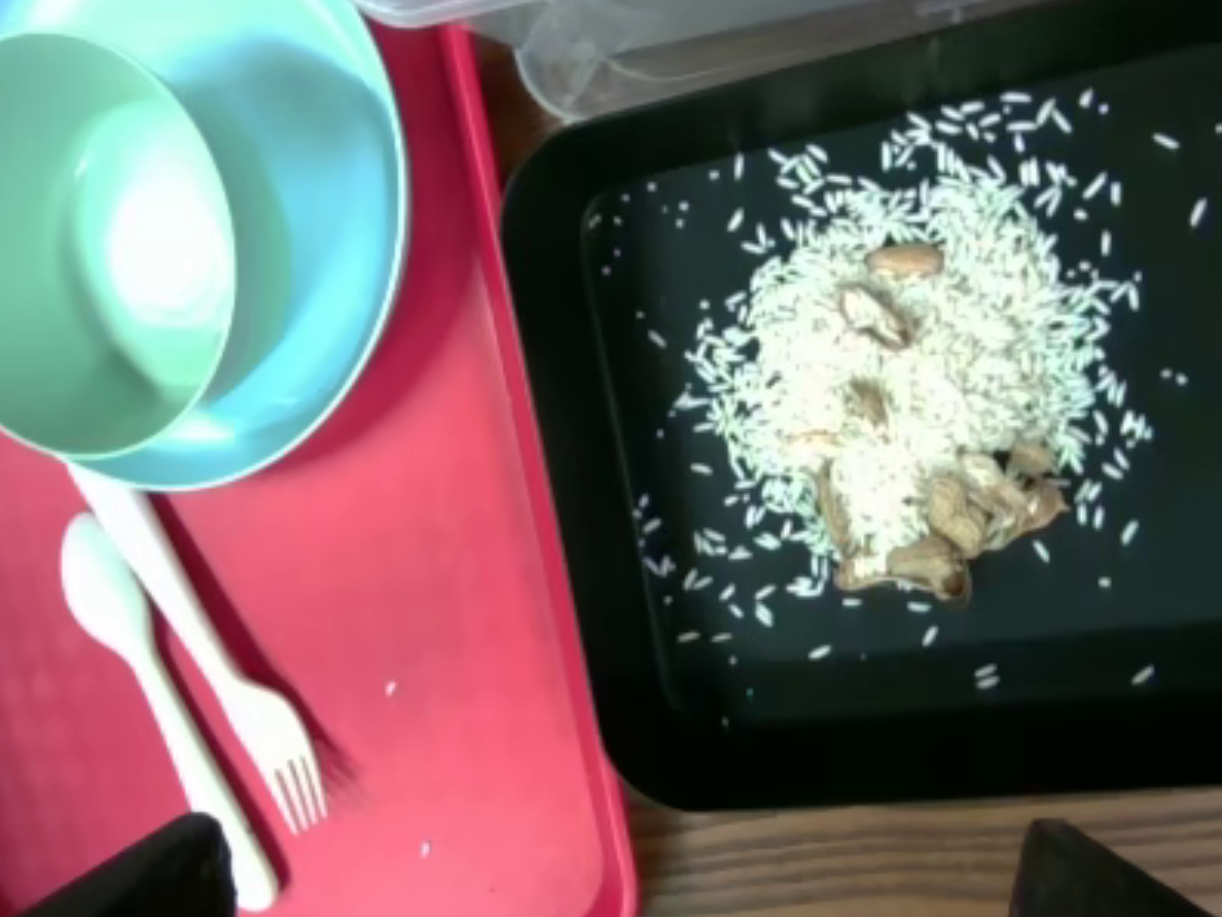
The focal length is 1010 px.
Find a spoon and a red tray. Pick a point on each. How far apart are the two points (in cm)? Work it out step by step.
Spoon: pixel (106, 594), depth: about 36.0 cm
Red tray: pixel (371, 560), depth: about 33.2 cm
Offset across the image: about 10.4 cm
Depth offset = 36.0 - 33.2 = 2.8 cm
Distance = sqrt(offset across the image^2 + depth offset^2) = sqrt(10.4^2 + 2.8^2) = 10.8 cm
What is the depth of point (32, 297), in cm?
32.4
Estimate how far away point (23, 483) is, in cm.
36.6
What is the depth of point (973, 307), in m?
0.26
